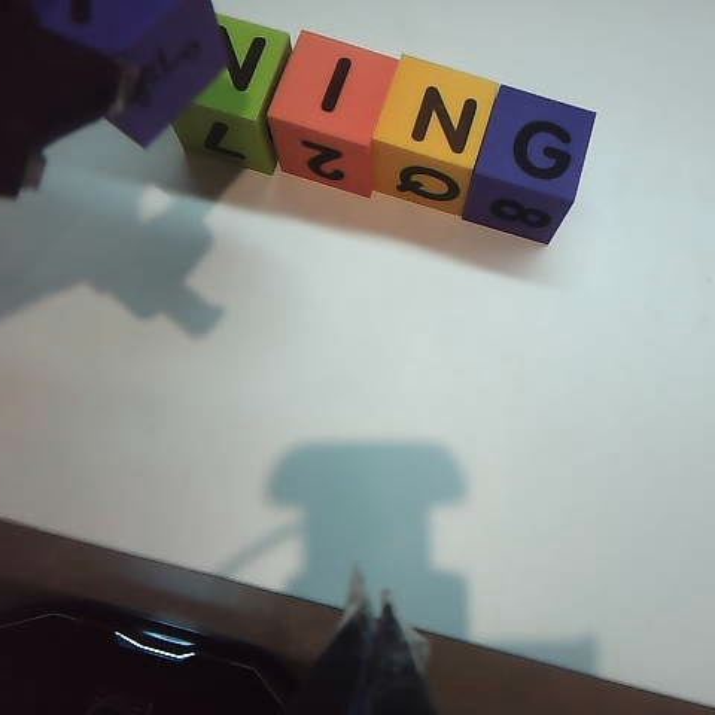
1. A hand reaching in from which edge of the photo is less likely to knock the blue block at x=526, y=178, right or left?
(1) right (2) left
(2) left
2. If the blue block at x=526, y=178 tows the red-orange cube at x=325, y=110 behind it, which way is the pair heading in the image, right or left?
(1) left (2) right
(2) right
3. Is the strip of image to the left of the green cube at x=225, y=122 narrower than the strip to its right?
(1) no (2) yes
(2) yes
